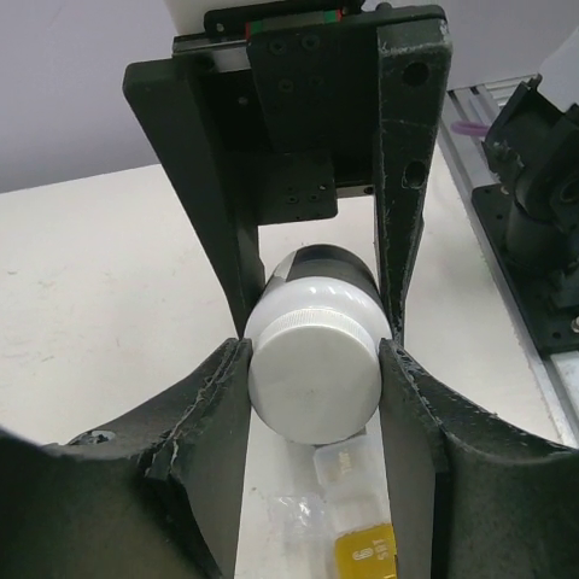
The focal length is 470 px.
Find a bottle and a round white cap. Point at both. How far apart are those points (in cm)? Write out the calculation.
Bottle: pixel (317, 326), depth ≈ 13.1 cm
Round white cap: pixel (314, 368), depth ≈ 13.4 cm
Difference in the image plane ≈ 1.2 cm
Depth difference = 13.4 - 13.1 = 0.3 cm
Total distance = sqrt(difference in the image plane^2 + depth difference^2) = sqrt(1.2^2 + 0.3^2) = 1.2 cm
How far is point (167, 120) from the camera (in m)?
0.148
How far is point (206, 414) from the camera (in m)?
0.090
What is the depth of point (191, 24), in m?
0.149
